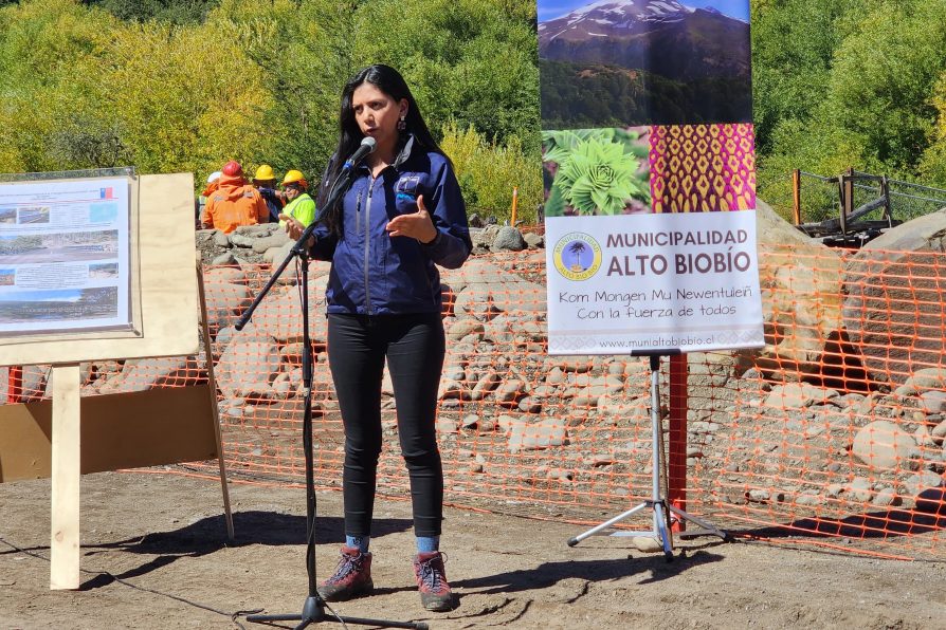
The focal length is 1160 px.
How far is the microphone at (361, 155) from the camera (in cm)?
396.3
